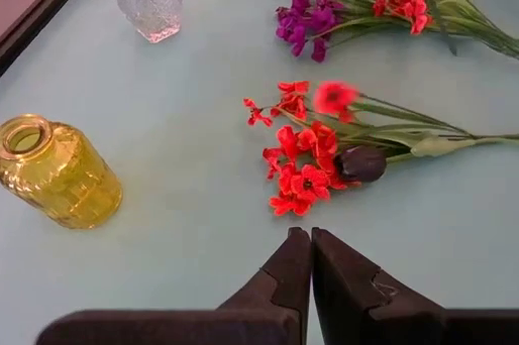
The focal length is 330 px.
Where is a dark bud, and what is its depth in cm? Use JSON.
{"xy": [359, 162], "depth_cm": 28.6}
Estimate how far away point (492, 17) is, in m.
0.454
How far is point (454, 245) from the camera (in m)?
0.294
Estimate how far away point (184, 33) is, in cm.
40.4
